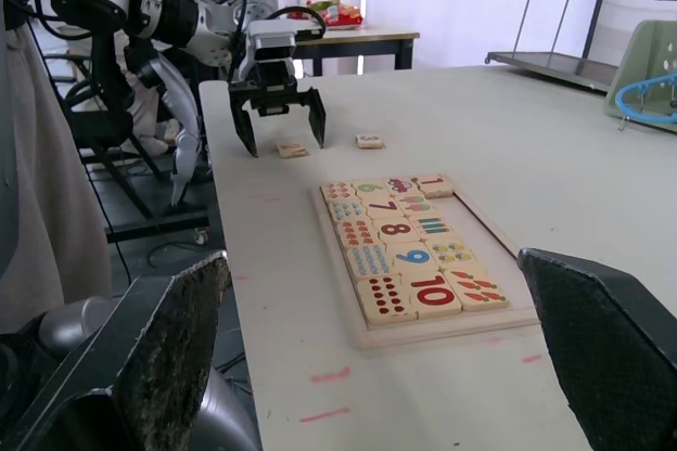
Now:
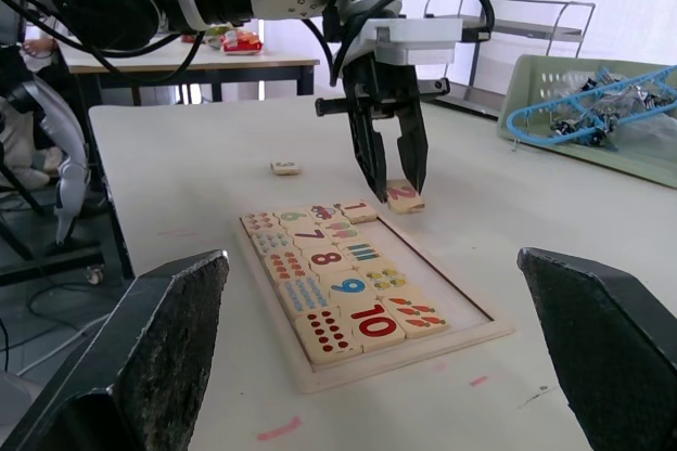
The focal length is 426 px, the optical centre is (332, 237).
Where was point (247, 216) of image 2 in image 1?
[327, 185]
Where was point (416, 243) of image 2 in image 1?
[490, 221]
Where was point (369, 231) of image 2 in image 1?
[442, 206]
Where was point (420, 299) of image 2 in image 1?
[483, 275]
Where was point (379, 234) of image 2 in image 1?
[452, 209]
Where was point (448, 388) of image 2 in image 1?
[496, 361]
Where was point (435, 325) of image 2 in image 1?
[494, 301]
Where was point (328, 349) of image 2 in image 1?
[384, 311]
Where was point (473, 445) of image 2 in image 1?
[511, 414]
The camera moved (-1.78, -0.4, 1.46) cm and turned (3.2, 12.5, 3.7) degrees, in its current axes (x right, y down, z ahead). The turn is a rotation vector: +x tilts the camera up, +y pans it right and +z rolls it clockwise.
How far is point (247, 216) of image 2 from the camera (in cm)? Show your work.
Match in image 1: (327, 185)
Lens distortion: small
With the camera's turn undone = (327, 185) rotated by (-3.2, -12.5, -3.7) degrees = (230, 211)
Parallax in x = 230 - 247 = -17 px
Pixels from centre = 230 - 332 = -102 px
Depth = (focal length * move right - pixels from centre * move ahead) / parallax = (426 * (-1.78) - (-102) * 1.46) / (-17) = (-758.28 - (-148.92)) / (-17) = -609.36 / (-17) = 35.8 cm
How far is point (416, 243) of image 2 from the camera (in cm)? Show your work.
Match in image 1: (490, 221)
Lens distortion: small
With the camera's turn undone = (490, 221) rotated by (-3.2, -12.5, -3.7) degrees = (390, 238)
Parallax in x = 390 - 416 = -26 px
Pixels from centre = 390 - 332 = 58 px
Depth = (focal length * move right - pixels from centre * move ahead) / parallax = (426 * (-1.78) - 58 * 1.46) / (-26) = (-758.28 - 84.68) / (-26) = -842.96 / (-26) = 32.4 cm
